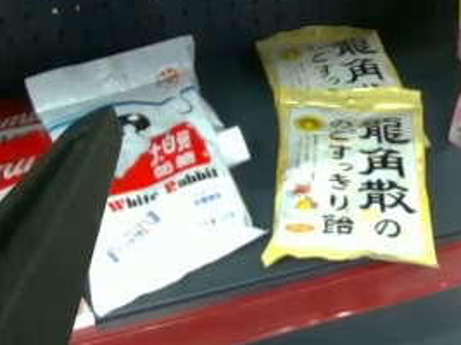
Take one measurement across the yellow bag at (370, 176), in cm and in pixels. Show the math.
Real size ≈ 12.0 cm
Edge pixels: (278, 176), (423, 176)
Size in the image = 423 − 278 = 145 px
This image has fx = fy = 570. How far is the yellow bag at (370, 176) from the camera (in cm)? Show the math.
Distance = focal length × real size ÷ size in the image = 570 × 12.0 ÷ 145 = 47.2 cm
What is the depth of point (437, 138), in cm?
53.7
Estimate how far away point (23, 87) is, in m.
0.576
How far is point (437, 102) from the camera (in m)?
0.567
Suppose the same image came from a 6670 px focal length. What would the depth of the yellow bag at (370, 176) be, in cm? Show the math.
Distance = focal length × real size ÷ size in the image = 6670 × 12.0 ÷ 145 = 552.0 cm
